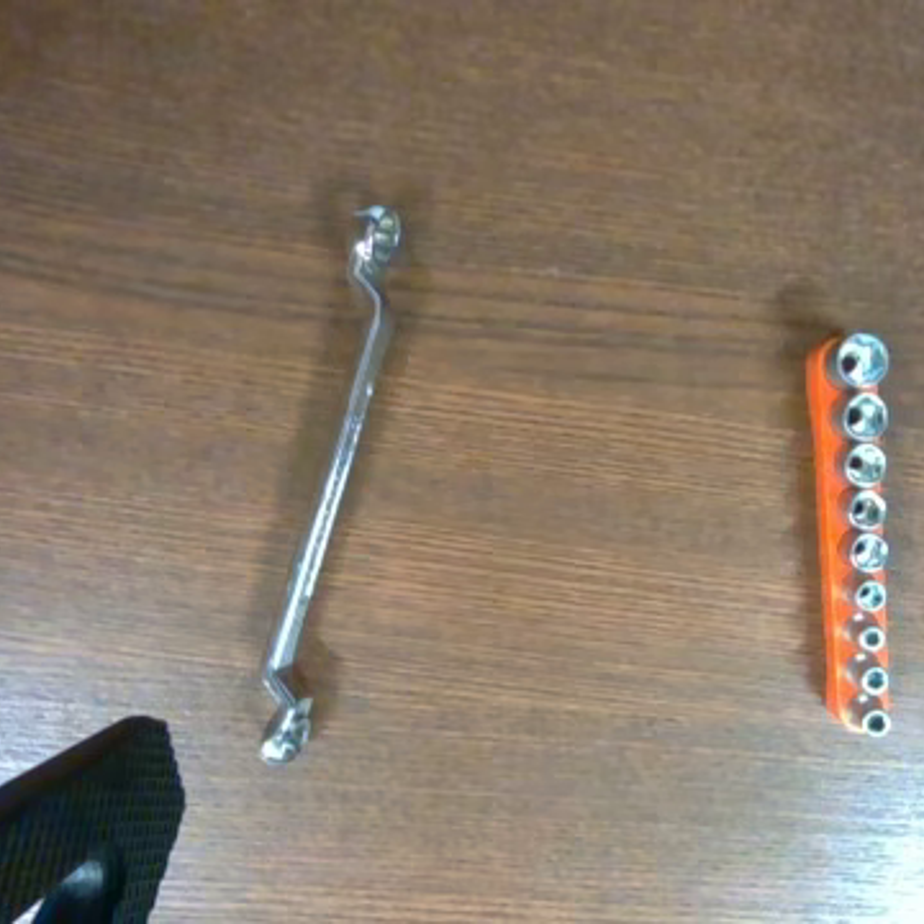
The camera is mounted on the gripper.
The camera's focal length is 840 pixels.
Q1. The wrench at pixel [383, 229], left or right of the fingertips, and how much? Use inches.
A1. Left 2.2 inches

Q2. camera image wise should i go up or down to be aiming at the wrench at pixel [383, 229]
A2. Up

